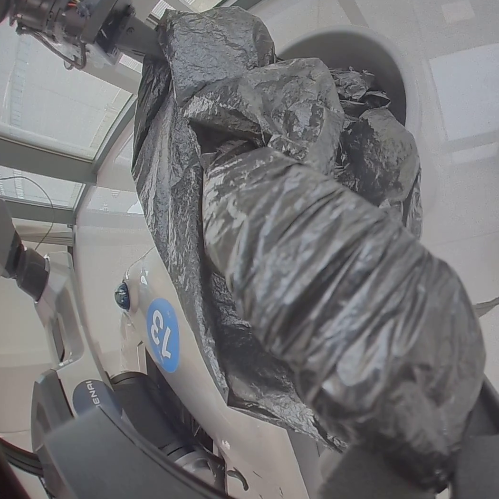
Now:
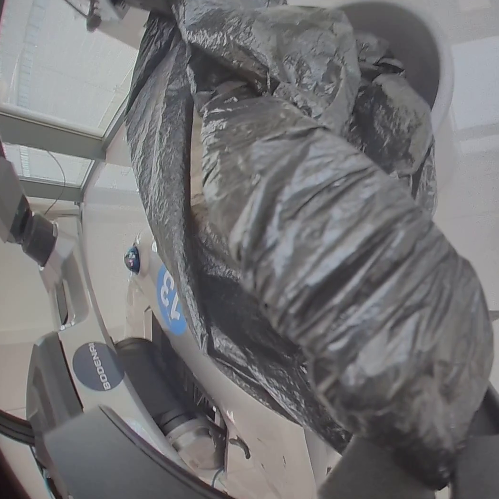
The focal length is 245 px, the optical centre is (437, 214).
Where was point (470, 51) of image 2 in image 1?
[456, 62]
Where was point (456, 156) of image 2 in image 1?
[446, 170]
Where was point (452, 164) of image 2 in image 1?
[442, 178]
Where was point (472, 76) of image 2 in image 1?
[458, 89]
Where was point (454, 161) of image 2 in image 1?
[444, 176]
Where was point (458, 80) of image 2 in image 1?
[445, 93]
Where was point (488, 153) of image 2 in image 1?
[478, 166]
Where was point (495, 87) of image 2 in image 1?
[482, 98]
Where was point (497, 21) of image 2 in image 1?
[481, 31]
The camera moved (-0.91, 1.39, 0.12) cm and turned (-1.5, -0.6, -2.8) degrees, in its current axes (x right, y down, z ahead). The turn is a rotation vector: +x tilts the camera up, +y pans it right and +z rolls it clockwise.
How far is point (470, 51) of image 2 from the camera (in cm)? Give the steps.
Same point in image 1: (456, 62)
Lens distortion: too large to triangulate
Depth: about 42.0 cm
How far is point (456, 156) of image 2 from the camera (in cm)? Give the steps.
Same point in image 1: (446, 170)
Lens distortion: small
Corrected for the turn = (446, 170) rotated by (1.5, 0.6, 2.8) degrees = (451, 164)
Shift in y = 164 - 156 = 8 px, too small to triangulate
Depth: about 41.4 cm
